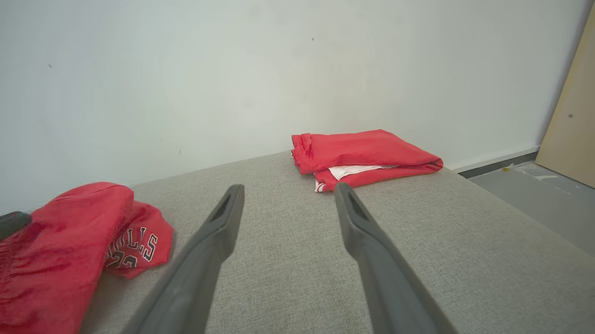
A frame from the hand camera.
Say how much deeper the point at x=287, y=139 sits than the point at x=199, y=305.
Answer:
567mm
What depth would a depth sensor at the camera report for the point at x=158, y=291?
Answer:
59mm
Checking: how far is the point at x=169, y=105 from my camera right now?
Answer:
530mm
Hey, which is nearer the camera, the point at x=486, y=30 or the point at x=479, y=317?
Answer:
The point at x=479, y=317
How far away from the viewer does the point at x=262, y=113 sit?
Answer:
585mm
